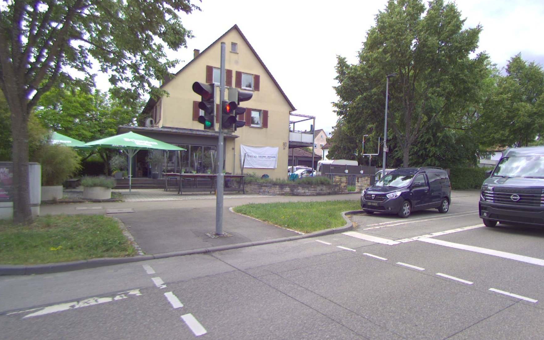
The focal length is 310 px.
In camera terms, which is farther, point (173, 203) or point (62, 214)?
point (173, 203)

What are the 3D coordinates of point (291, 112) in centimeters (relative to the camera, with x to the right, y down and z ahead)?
(168, -470, 2590)

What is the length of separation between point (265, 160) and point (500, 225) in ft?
56.9

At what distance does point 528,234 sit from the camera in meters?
7.71

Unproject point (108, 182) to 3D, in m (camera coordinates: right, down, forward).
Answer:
(-6.48, 0.49, 12.15)

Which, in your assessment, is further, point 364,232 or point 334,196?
point 334,196

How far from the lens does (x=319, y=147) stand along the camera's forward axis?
252ft

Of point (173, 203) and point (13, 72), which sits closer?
point (13, 72)

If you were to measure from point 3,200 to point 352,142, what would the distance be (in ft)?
118

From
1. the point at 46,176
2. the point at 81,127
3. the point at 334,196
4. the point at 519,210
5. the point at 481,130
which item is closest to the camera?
the point at 519,210

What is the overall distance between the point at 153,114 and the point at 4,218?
17736 millimetres

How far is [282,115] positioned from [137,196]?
581 inches

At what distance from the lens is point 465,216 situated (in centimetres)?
1092

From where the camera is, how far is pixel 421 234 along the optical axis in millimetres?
7560

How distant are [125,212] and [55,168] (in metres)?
3.97

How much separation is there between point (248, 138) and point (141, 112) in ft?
33.6

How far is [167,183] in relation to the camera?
59.7 ft

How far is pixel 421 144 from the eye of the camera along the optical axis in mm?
30361

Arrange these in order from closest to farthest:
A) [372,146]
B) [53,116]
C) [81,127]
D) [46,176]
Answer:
[46,176], [53,116], [81,127], [372,146]

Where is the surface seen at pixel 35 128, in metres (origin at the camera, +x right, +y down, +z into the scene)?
(-8.39, -1.41, 10.92)

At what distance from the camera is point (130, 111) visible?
2525cm

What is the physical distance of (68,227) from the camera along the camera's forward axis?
6869 mm

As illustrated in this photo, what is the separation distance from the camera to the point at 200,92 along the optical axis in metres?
6.80
